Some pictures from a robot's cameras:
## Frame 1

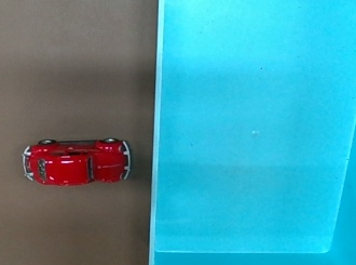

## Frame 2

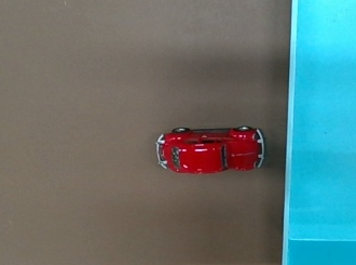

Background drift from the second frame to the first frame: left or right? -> Left.
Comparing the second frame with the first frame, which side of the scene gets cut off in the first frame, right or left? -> Left.
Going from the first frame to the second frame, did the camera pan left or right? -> Left.
